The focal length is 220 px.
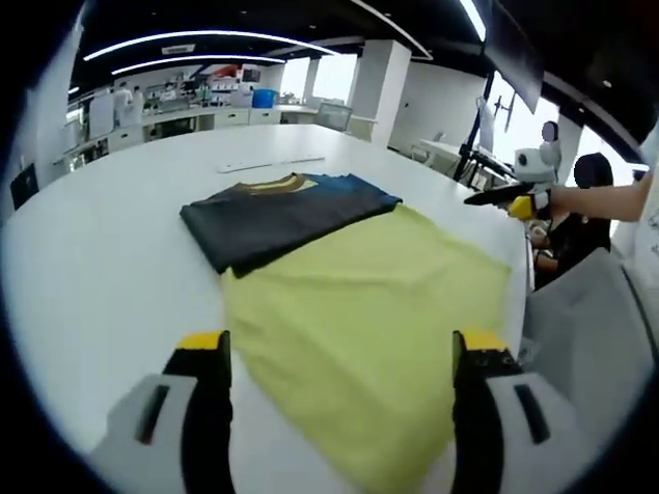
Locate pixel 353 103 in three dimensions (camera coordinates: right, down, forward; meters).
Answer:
(0.482, -3.083, 3.951)

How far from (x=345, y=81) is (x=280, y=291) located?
20.276 feet

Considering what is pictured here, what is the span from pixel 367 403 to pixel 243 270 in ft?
0.541

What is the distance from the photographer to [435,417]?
117 mm

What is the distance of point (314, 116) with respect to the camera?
2.575 meters

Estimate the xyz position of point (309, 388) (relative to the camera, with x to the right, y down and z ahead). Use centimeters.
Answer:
(-1.5, 10.2, 13.3)

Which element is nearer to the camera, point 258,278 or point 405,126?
point 258,278

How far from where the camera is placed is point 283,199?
1.083 feet

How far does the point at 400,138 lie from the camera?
4.691 meters

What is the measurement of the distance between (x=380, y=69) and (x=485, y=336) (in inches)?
191.50

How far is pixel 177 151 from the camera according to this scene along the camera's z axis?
0.516m

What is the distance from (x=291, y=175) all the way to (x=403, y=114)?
534.0cm

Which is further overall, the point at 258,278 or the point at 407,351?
the point at 258,278

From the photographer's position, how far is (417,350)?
169 mm

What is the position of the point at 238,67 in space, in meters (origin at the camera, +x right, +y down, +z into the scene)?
(-2.878, -5.393, 4.537)

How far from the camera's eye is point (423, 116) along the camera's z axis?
4.076 m

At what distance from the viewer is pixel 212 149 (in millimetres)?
533

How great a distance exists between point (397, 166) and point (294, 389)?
701 mm

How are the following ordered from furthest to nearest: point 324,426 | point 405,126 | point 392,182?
point 405,126 > point 392,182 > point 324,426

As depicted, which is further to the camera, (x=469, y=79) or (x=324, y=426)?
(x=469, y=79)

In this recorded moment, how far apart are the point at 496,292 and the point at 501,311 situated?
0.128 feet

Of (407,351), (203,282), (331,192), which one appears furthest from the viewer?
(331,192)

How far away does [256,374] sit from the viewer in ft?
0.441
